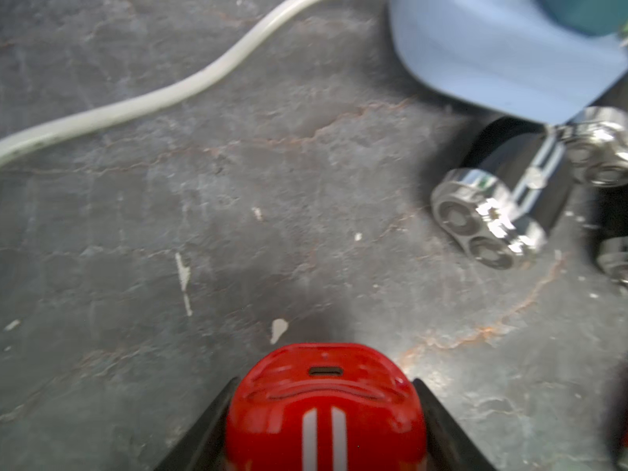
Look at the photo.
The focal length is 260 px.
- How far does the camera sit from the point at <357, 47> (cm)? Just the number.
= 14.5
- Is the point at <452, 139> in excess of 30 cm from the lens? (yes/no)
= no
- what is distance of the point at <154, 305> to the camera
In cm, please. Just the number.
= 11.1
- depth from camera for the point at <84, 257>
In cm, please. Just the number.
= 10.9
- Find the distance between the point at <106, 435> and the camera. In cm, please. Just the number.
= 10.3
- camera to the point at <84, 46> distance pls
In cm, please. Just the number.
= 12.0
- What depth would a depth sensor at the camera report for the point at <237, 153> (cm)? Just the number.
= 12.6
